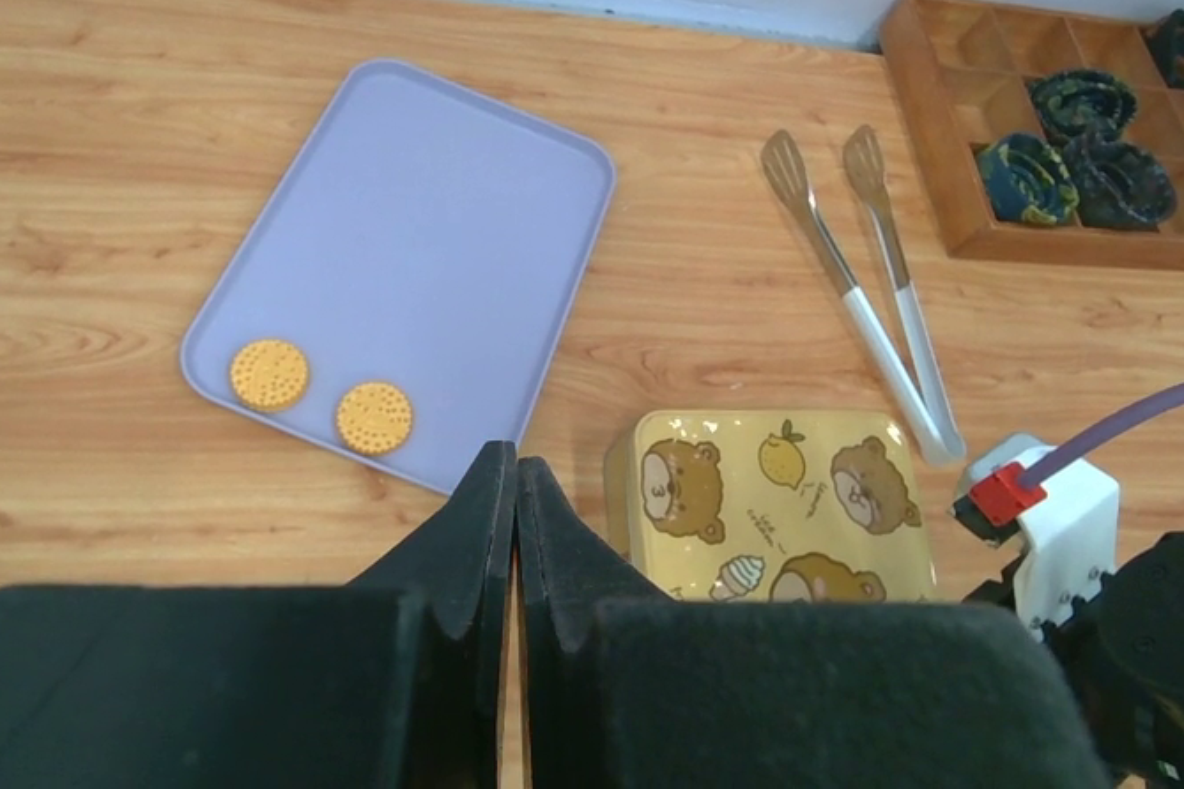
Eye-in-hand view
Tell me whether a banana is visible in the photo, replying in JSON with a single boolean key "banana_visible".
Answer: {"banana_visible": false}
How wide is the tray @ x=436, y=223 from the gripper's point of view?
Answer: ~22.5 centimeters
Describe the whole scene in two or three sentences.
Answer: A black gripper is held over a light wood-grain surface, with a purple tray holding two round biscuit-like items on the left. To the right are a pair of tongs, a yellow box decorated with cartoon bears, and a wooden compartment box holding dark, patterned, rolled or cup-like items. Part of a white and black device with a purple cable shows at the right edge.
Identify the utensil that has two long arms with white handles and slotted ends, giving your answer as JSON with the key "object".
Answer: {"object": "tongs"}
